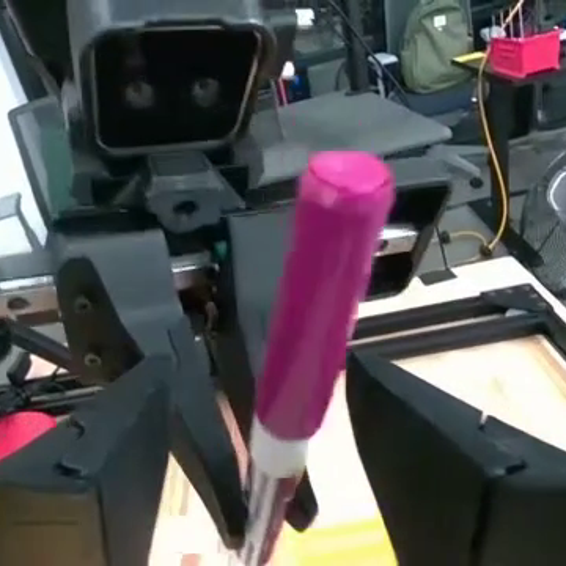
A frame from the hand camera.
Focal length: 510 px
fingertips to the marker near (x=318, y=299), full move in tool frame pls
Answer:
right by 0.3 cm, up by 2.9 cm and back by 3.2 cm
